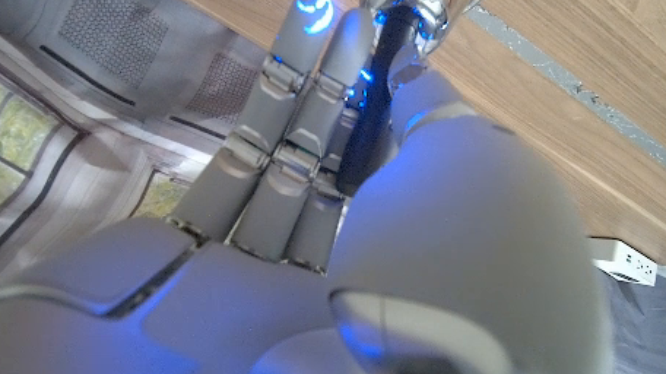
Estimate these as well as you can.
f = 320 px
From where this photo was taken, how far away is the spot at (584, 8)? 0.265 m
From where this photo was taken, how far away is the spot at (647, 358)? 0.706 m
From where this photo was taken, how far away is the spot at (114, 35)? 0.439 m
